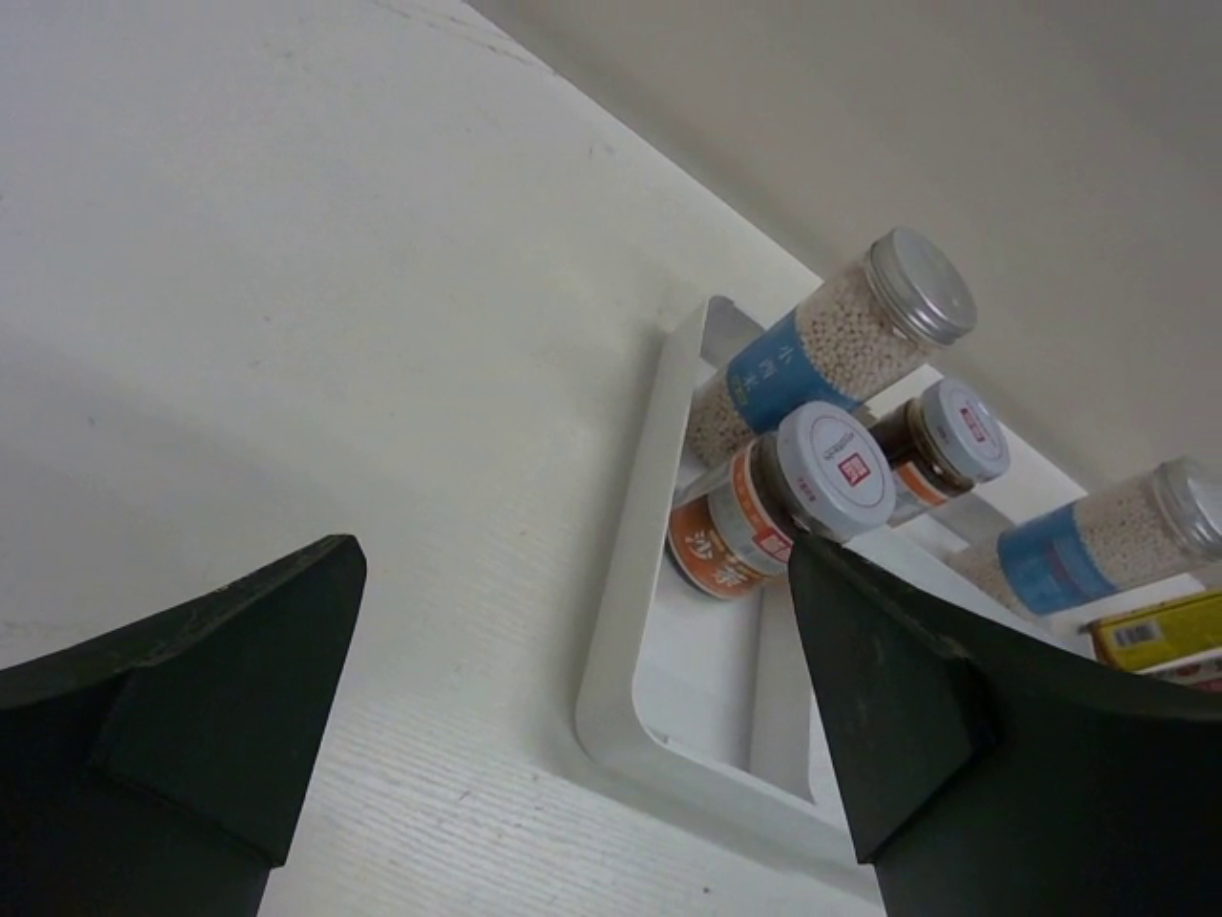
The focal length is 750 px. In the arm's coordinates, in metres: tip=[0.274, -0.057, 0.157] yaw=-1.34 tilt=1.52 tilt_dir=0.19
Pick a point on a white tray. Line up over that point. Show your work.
White tray: at (676, 717)
Where the gripper would land: (337, 731)
Gap right in the picture: about 0.143 m
Gap up in the picture: about 0.028 m
Picture right, in the arm's axes = (cos(yaw), sin(yaw)) = (cos(-1.34), sin(-1.34)) = (0.229, -0.973)
Picture up, in the arm's axes = (-sin(yaw), cos(yaw)) = (0.973, 0.229)
Move = gap right * picture right + gap up * picture up = 0.143 * (0.229, -0.973) + 0.028 * (0.973, 0.229) = (0.060, -0.133) m
Target = tip + move = (0.274, -0.057) + (0.060, -0.133) = (0.334, -0.190) m
Distance to move = sqrt(0.060^2 + (-0.133)^2) = 0.146 m
Lined up already (within 0.02 m)? 0.146 >= 0.02, so no
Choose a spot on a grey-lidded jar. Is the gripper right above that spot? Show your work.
Grey-lidded jar: at (902, 304)
Where the gripper would land: (337, 731)
Gap right in the picture: about 0.160 m
Gap up in the picture: about 0.168 m
Picture right, in the arm's axes = (cos(yaw), sin(yaw)) = (cos(-1.34), sin(-1.34)) = (0.229, -0.973)
Picture up, in the arm's axes = (-sin(yaw), cos(yaw)) = (0.973, 0.229)
Move = gap right * picture right + gap up * picture up = 0.160 * (0.229, -0.973) + 0.168 * (0.973, 0.229) = (0.200, -0.117) m
Target = tip + move = (0.274, -0.057) + (0.200, -0.117) = (0.474, -0.174) m
Distance to move = sqrt(0.200^2 + (-0.117)^2) = 0.232 m
Lined up (within 0.02 m)? 0.232 >= 0.02, so no
